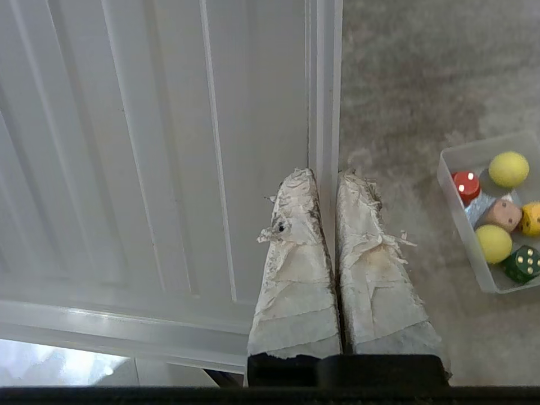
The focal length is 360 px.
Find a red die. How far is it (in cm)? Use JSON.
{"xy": [466, 180], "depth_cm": 65.9}
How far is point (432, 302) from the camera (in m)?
0.643
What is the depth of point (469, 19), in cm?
85.2
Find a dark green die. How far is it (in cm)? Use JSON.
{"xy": [523, 265], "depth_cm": 60.2}
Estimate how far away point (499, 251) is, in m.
0.609
